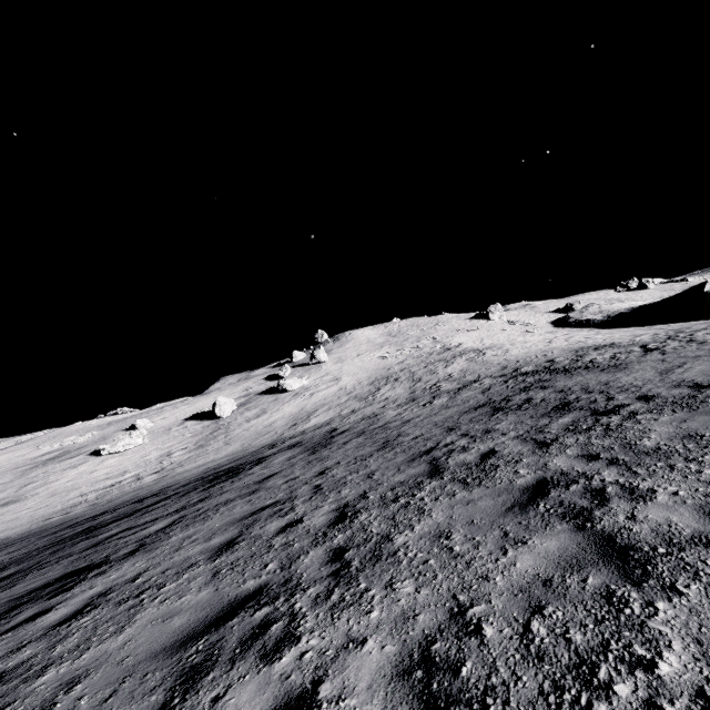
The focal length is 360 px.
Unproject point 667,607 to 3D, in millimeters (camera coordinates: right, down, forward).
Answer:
(2160, 1745, 2455)

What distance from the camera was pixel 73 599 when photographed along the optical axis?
5.87 m

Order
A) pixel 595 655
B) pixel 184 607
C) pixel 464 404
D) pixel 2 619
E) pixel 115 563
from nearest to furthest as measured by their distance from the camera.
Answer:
pixel 595 655 → pixel 184 607 → pixel 2 619 → pixel 115 563 → pixel 464 404

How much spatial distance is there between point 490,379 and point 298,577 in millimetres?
18715

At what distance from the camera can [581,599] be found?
274cm

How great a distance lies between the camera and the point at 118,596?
546 cm

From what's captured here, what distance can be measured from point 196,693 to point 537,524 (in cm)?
365

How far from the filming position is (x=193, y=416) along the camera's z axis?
39719 millimetres

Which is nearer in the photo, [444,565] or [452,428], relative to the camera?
[444,565]

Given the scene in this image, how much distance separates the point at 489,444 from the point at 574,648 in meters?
5.85

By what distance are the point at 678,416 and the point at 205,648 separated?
7.88m

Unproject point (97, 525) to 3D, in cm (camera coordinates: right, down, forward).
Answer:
(-910, 601, 1253)

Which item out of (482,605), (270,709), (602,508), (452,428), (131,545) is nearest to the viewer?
(270,709)

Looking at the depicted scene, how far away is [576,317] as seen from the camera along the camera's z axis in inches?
2096

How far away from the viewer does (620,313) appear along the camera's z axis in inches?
1909

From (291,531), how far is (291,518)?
742mm

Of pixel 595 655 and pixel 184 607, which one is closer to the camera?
pixel 595 655

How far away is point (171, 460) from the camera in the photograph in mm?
27141

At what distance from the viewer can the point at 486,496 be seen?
205 inches

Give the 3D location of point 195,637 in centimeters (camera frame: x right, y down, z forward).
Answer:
(-167, 296, 373)

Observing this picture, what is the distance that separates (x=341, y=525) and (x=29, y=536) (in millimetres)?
17196

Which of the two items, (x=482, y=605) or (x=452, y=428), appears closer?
(x=482, y=605)

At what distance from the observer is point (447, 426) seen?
11547 millimetres
